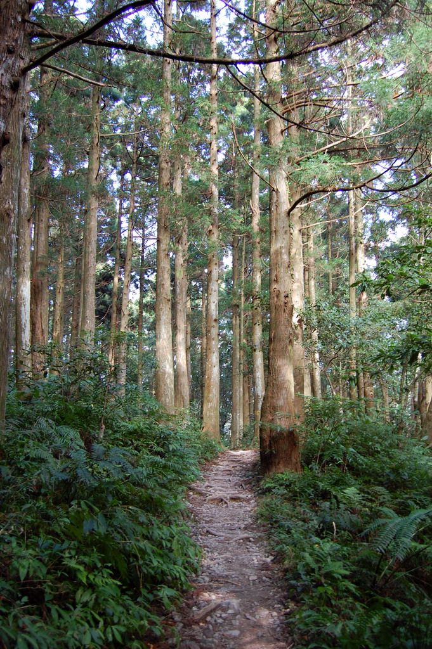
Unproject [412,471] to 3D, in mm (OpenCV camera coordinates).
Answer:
(2793, 2102, 5883)

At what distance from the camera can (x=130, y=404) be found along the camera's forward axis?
6.57 m

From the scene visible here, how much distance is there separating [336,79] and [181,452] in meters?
9.49

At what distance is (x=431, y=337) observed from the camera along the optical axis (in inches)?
165

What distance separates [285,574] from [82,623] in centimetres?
216

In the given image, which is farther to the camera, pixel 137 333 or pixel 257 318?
pixel 257 318

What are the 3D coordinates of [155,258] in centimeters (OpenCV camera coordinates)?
(-355, -386, 2403)

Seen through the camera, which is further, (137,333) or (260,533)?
(137,333)

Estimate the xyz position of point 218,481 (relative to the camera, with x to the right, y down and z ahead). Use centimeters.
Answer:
(5, 309, 809)

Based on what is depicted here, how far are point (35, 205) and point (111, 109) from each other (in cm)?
503

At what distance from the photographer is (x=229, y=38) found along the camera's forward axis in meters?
15.5

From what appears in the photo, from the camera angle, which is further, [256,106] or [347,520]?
[256,106]

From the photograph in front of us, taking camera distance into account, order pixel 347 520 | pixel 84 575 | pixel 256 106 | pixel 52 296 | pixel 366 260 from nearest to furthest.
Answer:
pixel 84 575, pixel 347 520, pixel 256 106, pixel 366 260, pixel 52 296

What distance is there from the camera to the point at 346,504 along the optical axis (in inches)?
190

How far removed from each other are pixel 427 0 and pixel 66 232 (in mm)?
15585

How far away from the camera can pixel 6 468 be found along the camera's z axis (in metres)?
3.55

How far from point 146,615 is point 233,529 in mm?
2749

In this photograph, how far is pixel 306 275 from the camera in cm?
2278

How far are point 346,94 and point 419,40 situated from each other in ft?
5.87

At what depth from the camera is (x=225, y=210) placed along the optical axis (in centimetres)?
1361

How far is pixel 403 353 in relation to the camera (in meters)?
4.11

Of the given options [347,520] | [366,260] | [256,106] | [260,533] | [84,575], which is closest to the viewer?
[84,575]

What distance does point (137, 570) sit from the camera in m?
3.11
